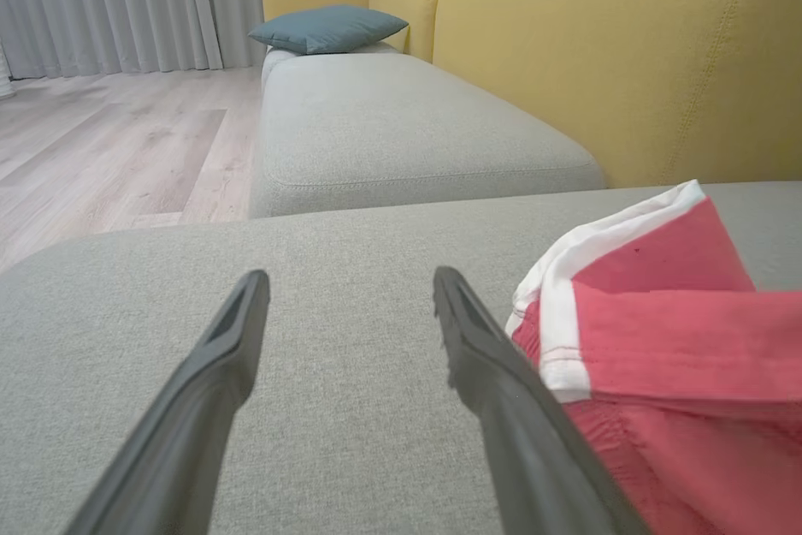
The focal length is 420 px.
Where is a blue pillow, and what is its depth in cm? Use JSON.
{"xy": [327, 28], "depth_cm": 153.2}
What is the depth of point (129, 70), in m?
3.32
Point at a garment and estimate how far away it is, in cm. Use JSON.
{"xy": [698, 364], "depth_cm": 15.9}
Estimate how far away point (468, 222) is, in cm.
39.5
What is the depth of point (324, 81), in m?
1.03
